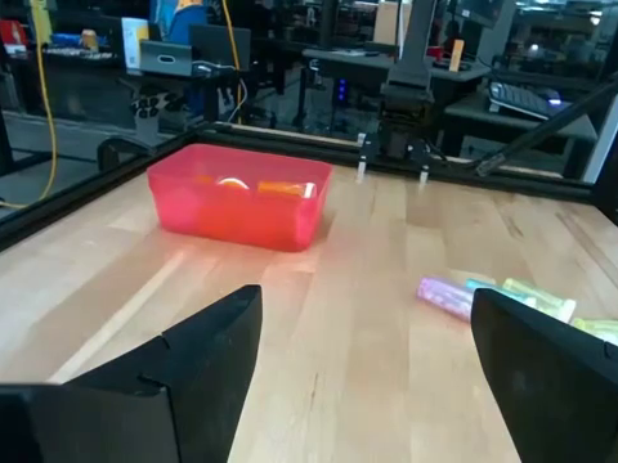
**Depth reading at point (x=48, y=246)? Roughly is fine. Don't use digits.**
forty-two centimetres

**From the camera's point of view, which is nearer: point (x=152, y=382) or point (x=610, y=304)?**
point (x=152, y=382)

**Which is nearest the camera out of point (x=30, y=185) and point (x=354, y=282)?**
point (x=354, y=282)

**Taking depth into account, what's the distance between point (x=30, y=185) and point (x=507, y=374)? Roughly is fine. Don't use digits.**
two hundred eighty-five centimetres

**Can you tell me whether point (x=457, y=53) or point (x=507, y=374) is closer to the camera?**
point (x=507, y=374)

